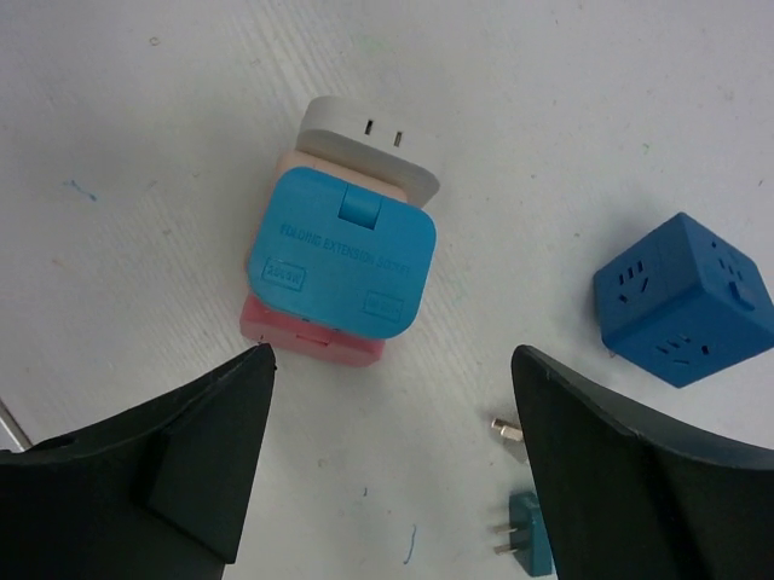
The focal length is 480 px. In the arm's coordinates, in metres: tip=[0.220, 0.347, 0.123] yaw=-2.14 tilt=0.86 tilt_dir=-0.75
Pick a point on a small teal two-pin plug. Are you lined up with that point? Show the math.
Small teal two-pin plug: pixel (532, 540)
Spot straight below the gripper: (378, 343)
Gap right in the image ≈ 0.100 m
Gap up in the image ≈ -0.123 m
Image right, in the arm's axes = (cos(yaw), sin(yaw)) = (cos(-2.14), sin(-2.14)) = (-0.539, -0.842)
Image up, in the arm's axes = (-sin(yaw), cos(yaw)) = (0.842, -0.539)
Move = gap right × image right + gap up × image up = 0.100 × (-0.539, -0.842) + (-0.123) × (0.842, -0.539) = (-0.157, -0.018) m
Target = tip + move = (0.220, 0.347) + (-0.157, -0.018) = (0.063, 0.329) m
Distance to move = √((-0.157)² + (-0.018)²) = 0.158 m
Lined up (within 0.02 m)? 0.158 ≥ 0.02, so no
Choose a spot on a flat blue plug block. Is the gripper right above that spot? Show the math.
Flat blue plug block: pixel (342, 264)
Spot straight below the gripper: (378, 343)
Gap right in the image ≈ -0.012 m
Gap up in the image ≈ 0.029 m
Image right, in the arm's axes = (cos(yaw), sin(yaw)) = (cos(-2.14), sin(-2.14)) = (-0.539, -0.842)
Image up, in the arm's axes = (-sin(yaw), cos(yaw)) = (0.842, -0.539)
Move = gap right × image right + gap up × image up = -0.012 × (-0.539, -0.842) + 0.029 × (0.842, -0.539) = (0.031, -0.006) m
Target = tip + move = (0.220, 0.347) + (0.031, -0.006) = (0.251, 0.341) m
Distance to move = √(0.031² + (-0.006)²) = 0.032 m
Lined up (within 0.02 m)? 0.032 ≥ 0.02, so no
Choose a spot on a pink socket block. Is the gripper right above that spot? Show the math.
Pink socket block: pixel (308, 343)
Spot straight below the gripper: (378, 343)
Gap right in the image ≈ -0.023 m
Gap up in the image ≈ -0.006 m
Image right, in the arm's axes = (cos(yaw), sin(yaw)) = (cos(-2.14), sin(-2.14)) = (-0.539, -0.842)
Image up, in the arm's axes = (-sin(yaw), cos(yaw)) = (0.842, -0.539)
Move = gap right × image right + gap up × image up = -0.023 × (-0.539, -0.842) + (-0.006) × (0.842, -0.539) = (0.007, 0.023) m
Target = tip + move = (0.220, 0.347) + (0.007, 0.023) = (0.227, 0.370) m
Distance to move = √(0.007² + 0.023²) = 0.024 m
Lined up (within 0.02 m)? 0.024 ≥ 0.02, so no
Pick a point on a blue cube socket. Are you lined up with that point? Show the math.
Blue cube socket: pixel (683, 299)
Spot straight below the gripper: (378, 343)
Gap right in the image ≈ 0.144 m
Gap up in the image ≈ 0.015 m
Image right, in the arm's axes = (cos(yaw), sin(yaw)) = (cos(-2.14), sin(-2.14)) = (-0.539, -0.842)
Image up, in the arm's axes = (-sin(yaw), cos(yaw)) = (0.842, -0.539)
Move = gap right × image right + gap up × image up = 0.144 × (-0.539, -0.842) + 0.015 × (0.842, -0.539) = (-0.065, -0.129) m
Target = tip + move = (0.220, 0.347) + (-0.065, -0.129) = (0.155, 0.218) m
Distance to move = √((-0.065)² + (-0.129)²) = 0.144 m
Lined up (within 0.02 m)? 0.144 ≥ 0.02, so no
